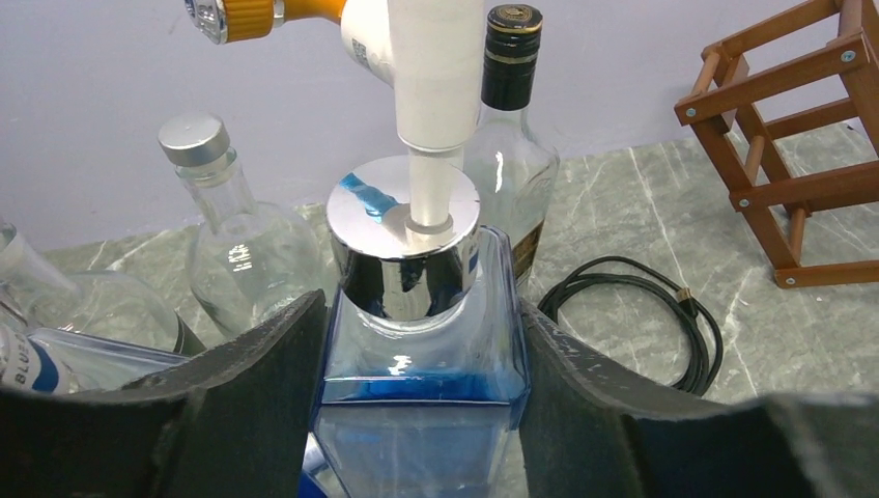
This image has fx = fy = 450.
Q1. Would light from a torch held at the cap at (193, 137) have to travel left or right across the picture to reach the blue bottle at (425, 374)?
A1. right

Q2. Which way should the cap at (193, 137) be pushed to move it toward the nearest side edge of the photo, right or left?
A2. left

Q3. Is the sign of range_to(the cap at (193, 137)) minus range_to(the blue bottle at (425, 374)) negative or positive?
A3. positive

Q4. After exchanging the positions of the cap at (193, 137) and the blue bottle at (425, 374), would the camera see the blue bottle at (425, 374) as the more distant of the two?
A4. yes

